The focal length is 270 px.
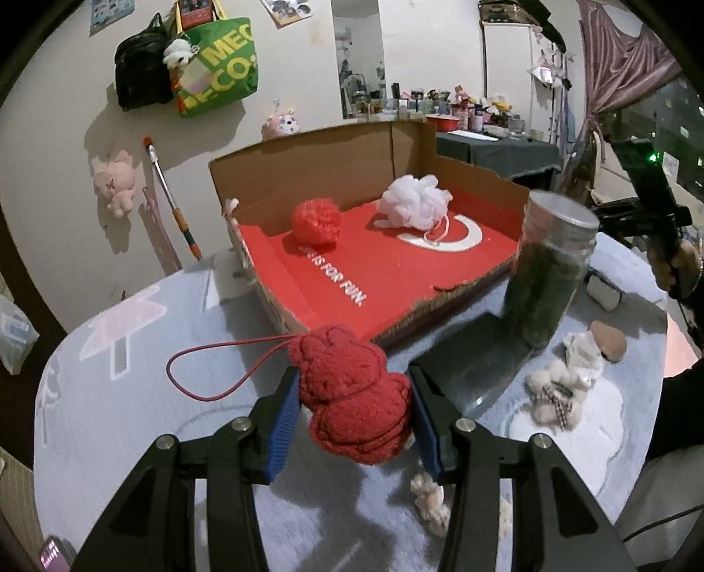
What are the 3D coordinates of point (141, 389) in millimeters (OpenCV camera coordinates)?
(-203, 81, 191)

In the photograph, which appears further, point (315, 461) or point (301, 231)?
point (301, 231)

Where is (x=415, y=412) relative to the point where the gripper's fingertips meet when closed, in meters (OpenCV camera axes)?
(0.024, 0.006, -0.036)

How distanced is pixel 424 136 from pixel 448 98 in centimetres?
128.7

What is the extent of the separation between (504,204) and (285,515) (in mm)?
441

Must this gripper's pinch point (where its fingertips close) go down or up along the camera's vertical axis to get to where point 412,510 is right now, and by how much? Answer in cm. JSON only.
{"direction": "down", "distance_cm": 8.8}

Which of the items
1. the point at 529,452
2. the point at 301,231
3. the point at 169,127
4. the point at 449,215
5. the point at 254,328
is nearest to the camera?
the point at 529,452

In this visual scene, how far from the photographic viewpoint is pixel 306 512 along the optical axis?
0.418 feet

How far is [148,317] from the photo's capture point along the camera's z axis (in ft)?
0.872

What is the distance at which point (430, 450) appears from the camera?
73 mm

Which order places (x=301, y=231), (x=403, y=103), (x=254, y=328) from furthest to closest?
(x=403, y=103) → (x=301, y=231) → (x=254, y=328)

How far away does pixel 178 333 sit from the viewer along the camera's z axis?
0.798ft

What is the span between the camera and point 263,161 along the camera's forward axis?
0.301 metres

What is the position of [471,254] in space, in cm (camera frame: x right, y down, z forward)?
(14.4, -6.0, 30.1)

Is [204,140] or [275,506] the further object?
[204,140]

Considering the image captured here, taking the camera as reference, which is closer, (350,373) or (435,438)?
(435,438)

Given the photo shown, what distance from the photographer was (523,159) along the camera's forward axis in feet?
3.269

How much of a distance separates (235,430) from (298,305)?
164 mm

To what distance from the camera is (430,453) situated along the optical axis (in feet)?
0.236

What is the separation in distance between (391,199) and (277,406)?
0.305m

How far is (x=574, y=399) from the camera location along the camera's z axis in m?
0.146

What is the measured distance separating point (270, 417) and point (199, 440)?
0.026 metres

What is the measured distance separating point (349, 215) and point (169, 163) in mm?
957

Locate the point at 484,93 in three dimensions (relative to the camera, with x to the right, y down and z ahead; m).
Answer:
(1.023, -1.647, 1.424)

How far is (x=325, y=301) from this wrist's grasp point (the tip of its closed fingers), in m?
0.135

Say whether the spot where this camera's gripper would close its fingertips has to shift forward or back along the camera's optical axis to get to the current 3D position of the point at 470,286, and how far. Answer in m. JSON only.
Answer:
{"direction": "forward", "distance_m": 0.079}

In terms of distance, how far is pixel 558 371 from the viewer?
16.7 cm
